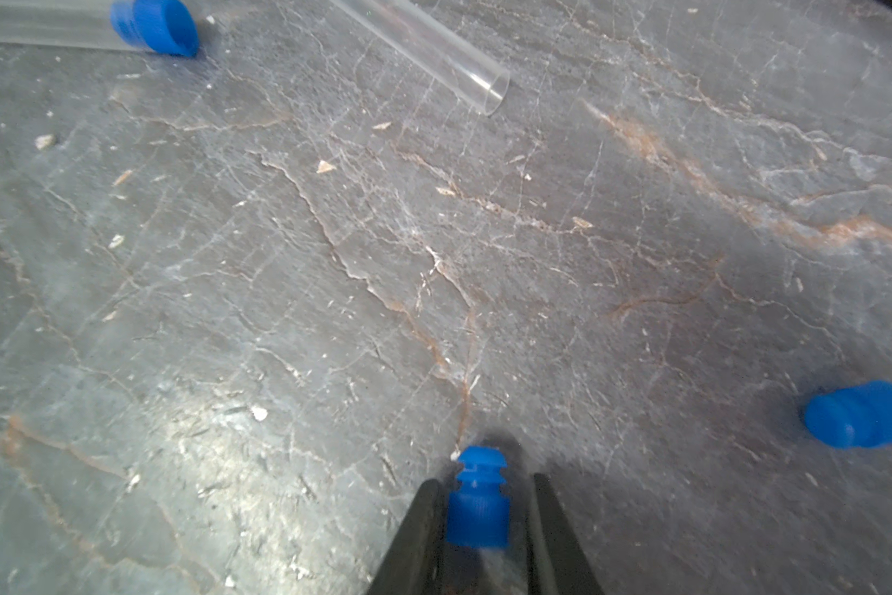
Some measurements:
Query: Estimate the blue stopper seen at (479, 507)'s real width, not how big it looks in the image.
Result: Close to 0.015 meters.
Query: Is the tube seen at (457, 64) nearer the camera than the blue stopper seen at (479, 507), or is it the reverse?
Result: Closer: the blue stopper
